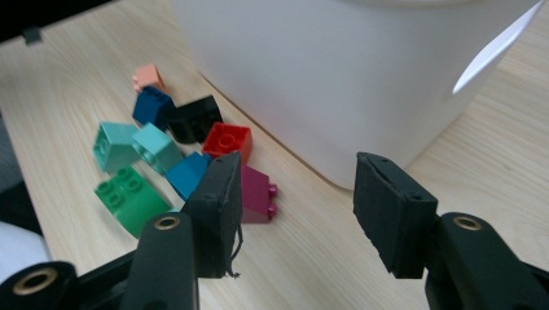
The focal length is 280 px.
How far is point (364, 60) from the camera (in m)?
0.11
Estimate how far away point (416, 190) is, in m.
0.07
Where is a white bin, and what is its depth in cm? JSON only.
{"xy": [355, 74], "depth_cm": 12.1}
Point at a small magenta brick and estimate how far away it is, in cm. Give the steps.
Location: (259, 209)
Opposite edges: (258, 172), (258, 222)
Size in the image = 222 - 172 = 50 px
True size ≈ 3.6 cm
Depth = focal length × true size / size in the image = 280 × 3.6 / 50 = 20.2 cm
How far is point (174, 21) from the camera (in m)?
0.40
